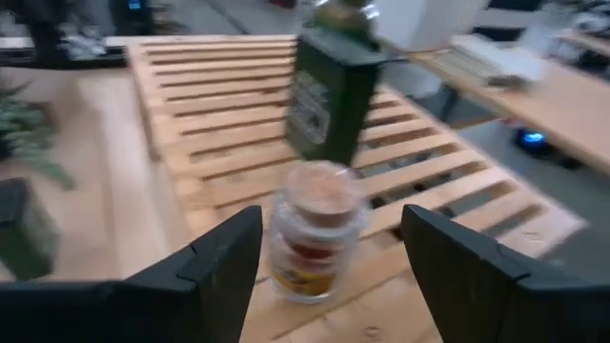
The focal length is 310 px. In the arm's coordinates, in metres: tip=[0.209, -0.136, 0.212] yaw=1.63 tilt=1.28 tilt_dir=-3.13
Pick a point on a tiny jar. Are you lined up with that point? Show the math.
Tiny jar: pixel (315, 239)
Going straight down, the gripper lands at: (327, 246)
Offset right in the image ≈ -0.005 m
Offset up in the image ≈ 0.002 m
Image right, in the arm's axes = (cos(yaw), sin(yaw)) = (cos(1.63), sin(1.63)) = (-0.059, 0.998)
Image up, in the arm's axes = (-sin(yaw), cos(yaw)) = (-0.998, -0.059)
Move = offset right * image right + offset up * image up = -0.005 * (-0.059, 0.998) + 0.002 * (-0.998, -0.059) = (-0.002, -0.005) m
Goal = tip + move = (0.209, -0.136) + (-0.002, -0.005) = (0.207, -0.141) m
Distance to move = sqrt((-0.002)^2 + (-0.005)^2) = 0.005 m
Lined up (within 0.02 m)? 0.005 < 0.02, so yes
